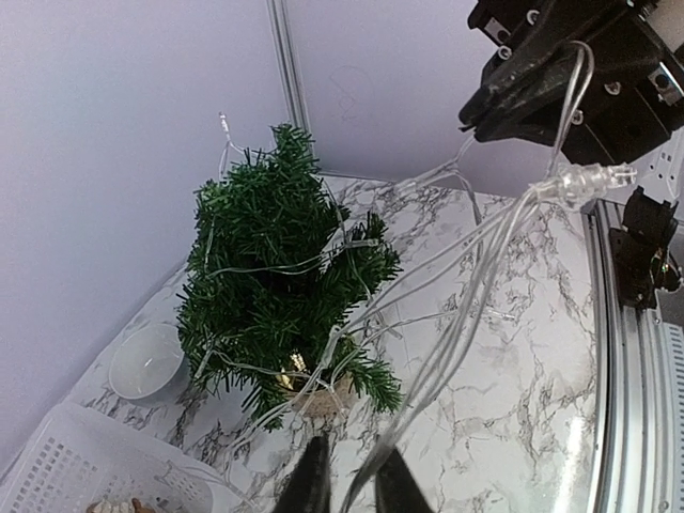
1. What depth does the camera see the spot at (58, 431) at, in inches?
Close to 11.4 inches.
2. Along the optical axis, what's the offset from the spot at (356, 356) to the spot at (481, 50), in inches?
It's 11.1 inches farther away.
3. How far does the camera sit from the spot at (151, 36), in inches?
18.2 inches, roughly.
